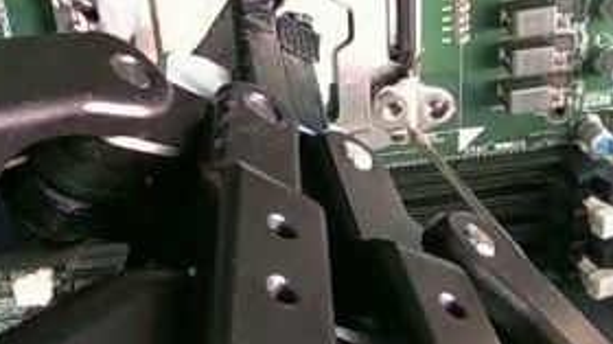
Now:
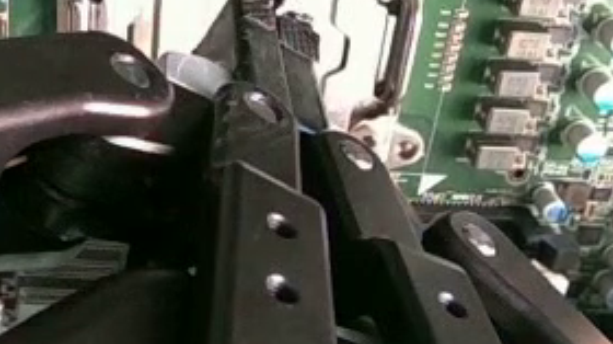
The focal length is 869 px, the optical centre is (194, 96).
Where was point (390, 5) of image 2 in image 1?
out of view
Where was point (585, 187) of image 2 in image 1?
out of view
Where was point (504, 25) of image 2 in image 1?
out of view
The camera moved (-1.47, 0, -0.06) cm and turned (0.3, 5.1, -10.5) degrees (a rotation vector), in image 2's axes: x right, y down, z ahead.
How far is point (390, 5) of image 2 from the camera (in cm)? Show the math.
Match in image 1: out of view, so can't triangulate
Depth by eye ≈ 20.3 cm
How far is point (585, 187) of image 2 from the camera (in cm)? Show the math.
Match in image 1: out of view, so can't triangulate
Depth by eye ≈ 22.9 cm
